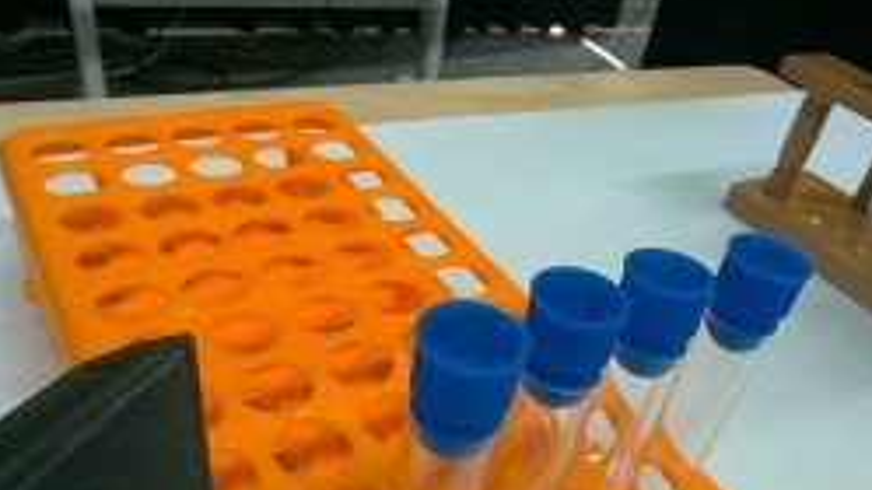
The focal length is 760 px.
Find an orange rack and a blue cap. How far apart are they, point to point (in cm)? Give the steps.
Orange rack: at (225, 225), depth: about 23.9 cm
Blue cap: at (467, 334), depth: about 10.7 cm
Offset across the image: about 9.0 cm
Depth offset = 23.9 - 10.7 = 13.2 cm
Total distance = sqrt(offset across the image^2 + depth offset^2) = sqrt(9.0^2 + 13.2^2) = 16.0 cm
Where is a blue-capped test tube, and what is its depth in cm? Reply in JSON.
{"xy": [663, 278], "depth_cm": 13.4}
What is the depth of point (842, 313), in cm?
35.8
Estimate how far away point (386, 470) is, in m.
0.176
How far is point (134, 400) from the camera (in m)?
0.070
